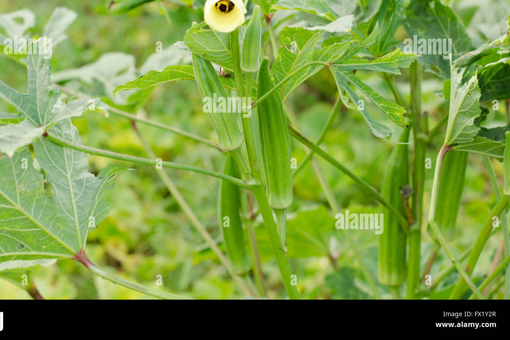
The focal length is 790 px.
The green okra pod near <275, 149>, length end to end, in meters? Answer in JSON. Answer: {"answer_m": 0.174}
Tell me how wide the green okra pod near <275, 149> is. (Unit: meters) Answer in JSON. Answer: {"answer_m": 0.026}
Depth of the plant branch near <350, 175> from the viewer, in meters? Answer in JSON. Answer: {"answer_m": 0.757}
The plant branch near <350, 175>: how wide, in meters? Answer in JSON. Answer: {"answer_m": 0.005}
